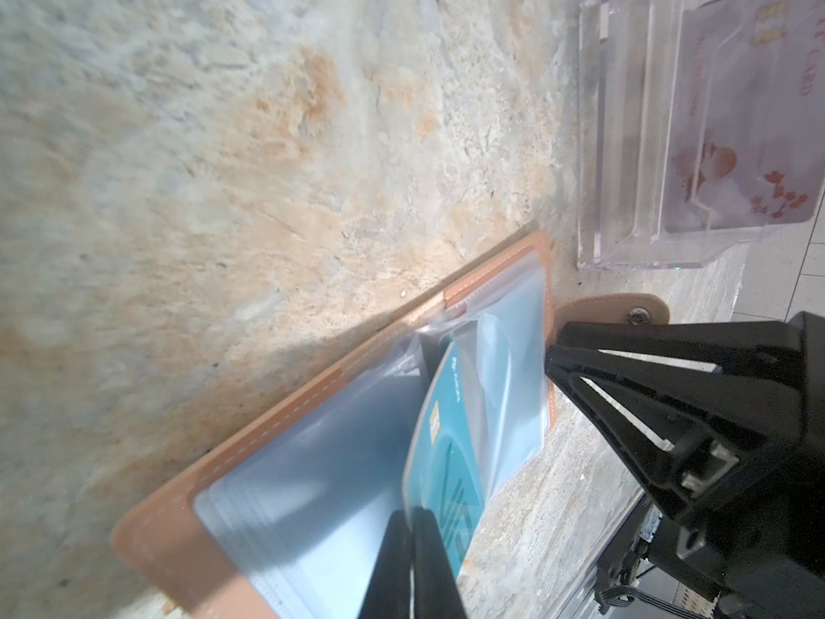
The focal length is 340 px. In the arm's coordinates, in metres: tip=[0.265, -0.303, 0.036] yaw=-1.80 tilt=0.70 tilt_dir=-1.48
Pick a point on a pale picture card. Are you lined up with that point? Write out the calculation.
Pale picture card: at (787, 133)
Going straight down, the gripper lands at: (369, 478)
Offset right in the picture ≈ 0.172 m
Offset up in the picture ≈ 0.108 m
Picture right, in the arm's axes = (cos(yaw), sin(yaw)) = (cos(-1.80), sin(-1.80)) = (-0.227, -0.974)
Picture up, in the arm's axes = (-sin(yaw), cos(yaw)) = (0.974, -0.227)
Move = offset right × picture right + offset up × picture up = 0.172 × (-0.227, -0.974) + 0.108 × (0.974, -0.227) = (0.066, -0.192) m
Goal = tip + move = (0.265, -0.303) + (0.066, -0.192) = (0.331, -0.495) m
Length of the move = √(0.066² + (-0.192)²) = 0.203 m
Lined up (within 0.02 m)? 0.203 ≥ 0.02, so no
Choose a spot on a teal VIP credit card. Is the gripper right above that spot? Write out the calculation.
Teal VIP credit card: at (444, 445)
Going straight down, the gripper lands at: (369, 478)
Offset right in the picture ≈ 0.020 m
Offset up in the picture ≈ 0.010 m
Picture right, in the arm's axes = (cos(yaw), sin(yaw)) = (cos(-1.80), sin(-1.80)) = (-0.227, -0.974)
Picture up, in the arm's axes = (-sin(yaw), cos(yaw)) = (0.974, -0.227)
Move = offset right × picture right + offset up × picture up = 0.020 × (-0.227, -0.974) + 0.010 × (0.974, -0.227) = (0.005, -0.022) m
Goal = tip + move = (0.265, -0.303) + (0.005, -0.022) = (0.270, -0.325) m
Length of the move = √(0.005² + (-0.022)²) = 0.023 m
Lined up (within 0.02 m)? 0.023 ≥ 0.02, so no
